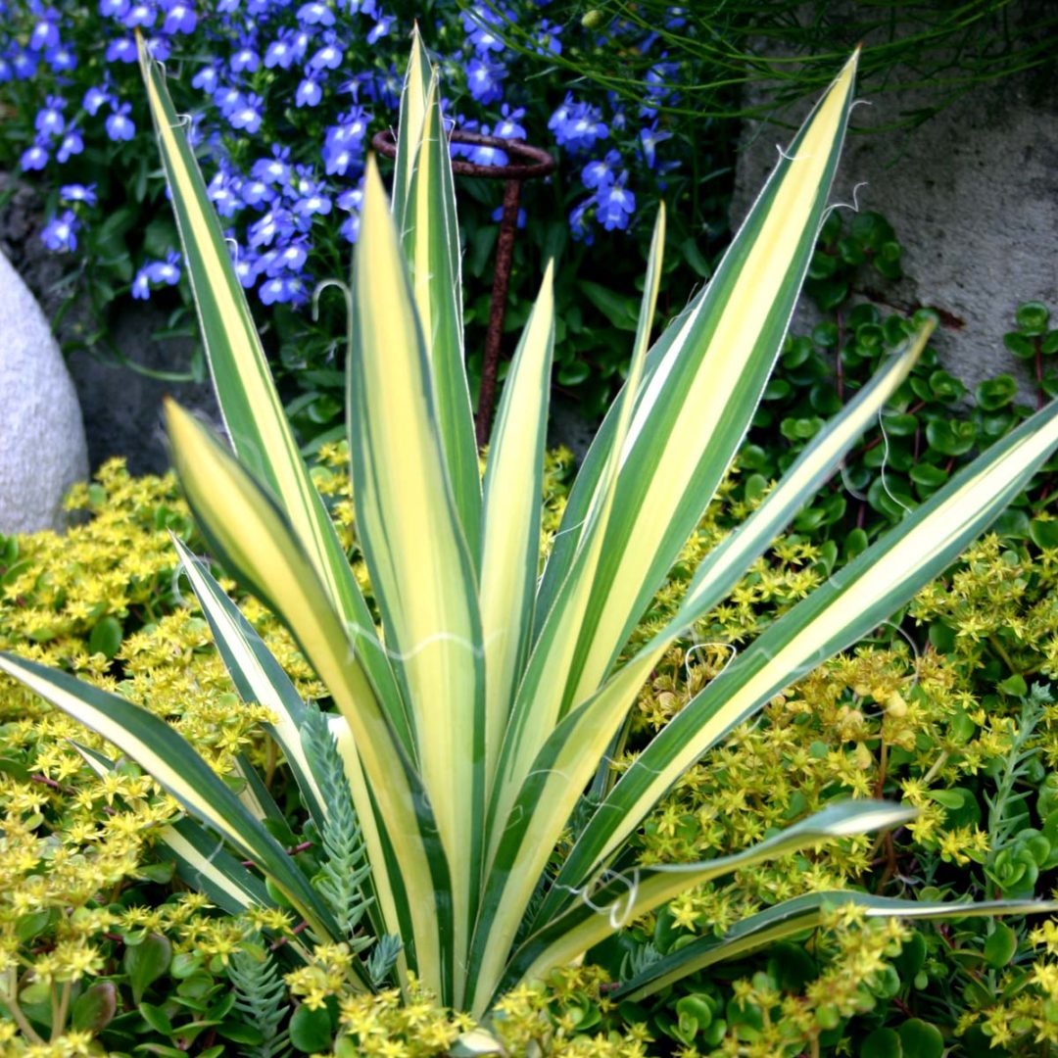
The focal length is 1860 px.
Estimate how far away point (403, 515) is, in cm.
81.1
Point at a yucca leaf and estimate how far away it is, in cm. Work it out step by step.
Position in the image: (418, 546)
Endpoints: (367, 166), (462, 946)
Size in the image = sqrt((462 - 367)^2 + (946 - 166)^2) = 786 px
Physical size: about 34.4 cm
Depth = focal length * physical size / size in the image = 1860 * 34.4 / 786 = 81.4 cm
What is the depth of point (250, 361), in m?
0.927
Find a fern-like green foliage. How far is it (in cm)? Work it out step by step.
Position in the image: (339, 833)
Endpoints: (315, 705), (358, 949)
Size in the image = sqrt((358 - 315)^2 + (949 - 705)^2) = 248 px
Physical size: about 11.4 cm
Depth = focal length * physical size / size in the image = 1860 * 11.4 / 248 = 85.5 cm
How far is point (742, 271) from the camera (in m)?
0.919
